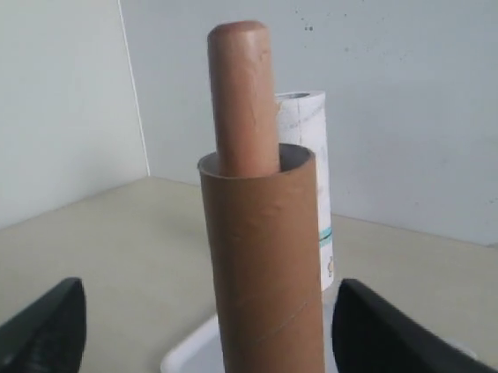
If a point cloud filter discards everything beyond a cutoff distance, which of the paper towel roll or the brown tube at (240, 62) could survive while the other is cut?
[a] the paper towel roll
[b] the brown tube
[b]
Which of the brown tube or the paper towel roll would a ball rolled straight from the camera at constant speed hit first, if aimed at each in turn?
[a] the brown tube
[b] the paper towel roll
[a]
